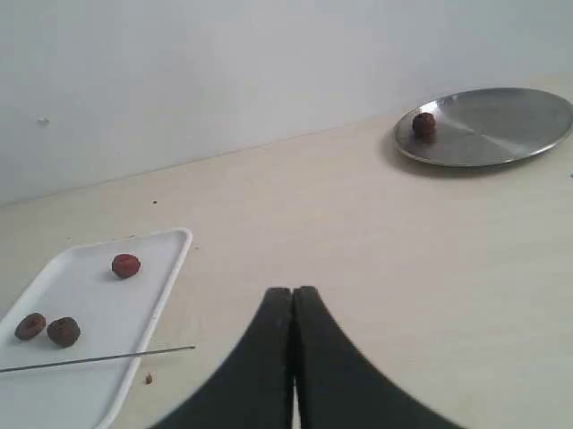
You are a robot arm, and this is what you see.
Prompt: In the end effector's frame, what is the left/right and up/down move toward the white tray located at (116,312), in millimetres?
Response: left by 165 mm; down by 187 mm

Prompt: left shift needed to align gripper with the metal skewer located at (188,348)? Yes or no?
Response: yes

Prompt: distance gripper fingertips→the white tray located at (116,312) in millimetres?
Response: 369 mm

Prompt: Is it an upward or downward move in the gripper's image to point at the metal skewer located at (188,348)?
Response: down

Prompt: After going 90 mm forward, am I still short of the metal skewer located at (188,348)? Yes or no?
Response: yes

